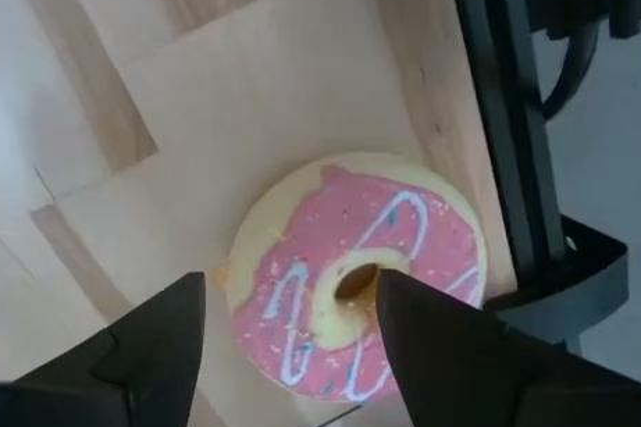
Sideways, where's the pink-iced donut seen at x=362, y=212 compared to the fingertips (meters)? Roughly 0.02m to the right for the pink-iced donut seen at x=362, y=212.
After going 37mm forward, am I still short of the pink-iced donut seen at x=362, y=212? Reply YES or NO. NO
